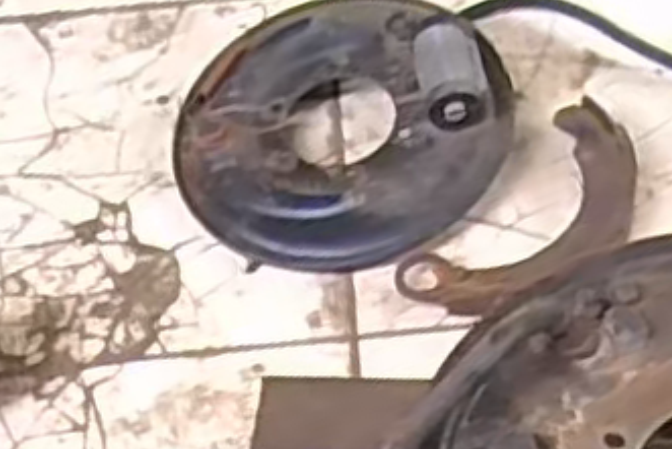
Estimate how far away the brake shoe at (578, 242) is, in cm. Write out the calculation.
Opposite edges: (414, 301), (609, 115)
Physical size parallel to the image plane ≈ 20.8 cm
Size in pixels = √((609 - 414)² + (301 - 115)²) = 269 px
Focal length ≈ 1270 px
Distance = focal length × physical size / size in pixels = 1270 × 20.8 / 269 = 98.2 cm
